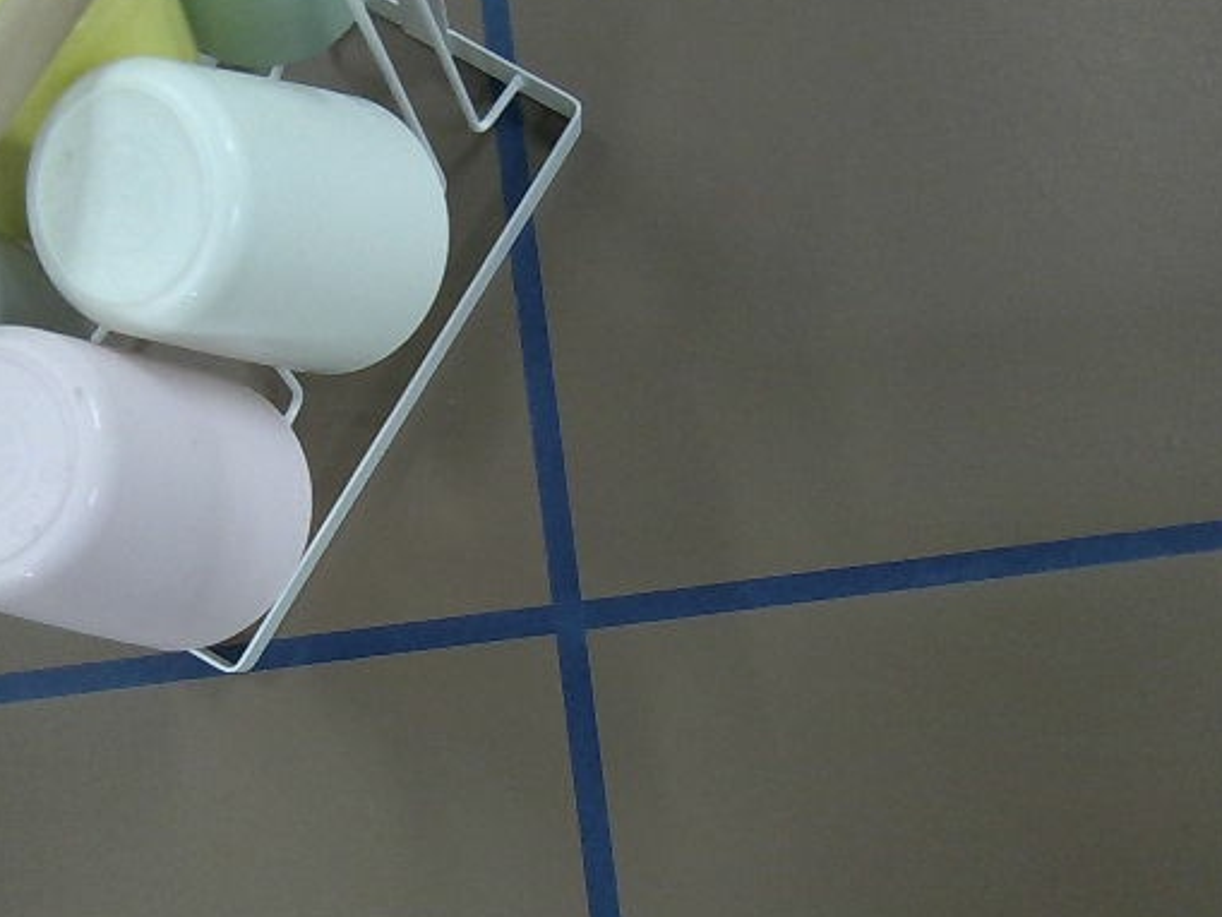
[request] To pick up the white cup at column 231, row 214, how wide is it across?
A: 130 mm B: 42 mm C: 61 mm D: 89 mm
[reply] C: 61 mm
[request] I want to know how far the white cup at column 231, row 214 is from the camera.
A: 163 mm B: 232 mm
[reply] B: 232 mm
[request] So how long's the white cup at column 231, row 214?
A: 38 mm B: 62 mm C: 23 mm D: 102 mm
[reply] D: 102 mm
